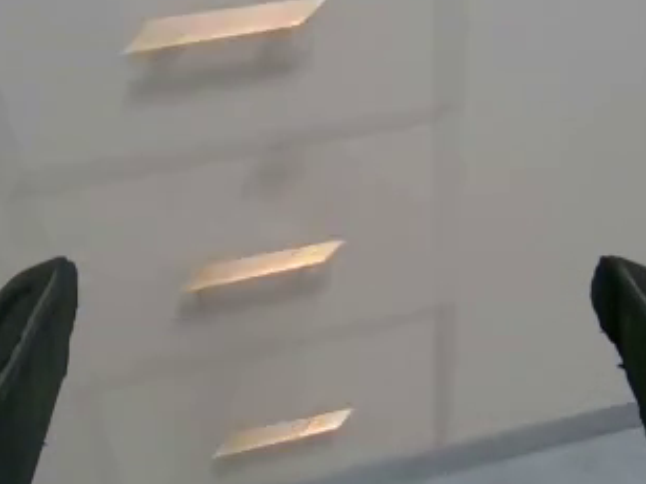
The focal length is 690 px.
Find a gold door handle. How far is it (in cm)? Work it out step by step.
Position in the image: (223, 273)
Edges: (190, 281), (335, 250)
Apparent size = sqrt((335 - 190)^2 + (281 - 250)^2) = 148 px
Actual size: about 15.1 cm
Distance = focal length * actual size / apparent size = 690 * 15.1 / 148 = 70.4 cm
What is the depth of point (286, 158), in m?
0.638
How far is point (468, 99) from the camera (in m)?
0.650
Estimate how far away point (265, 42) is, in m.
0.578
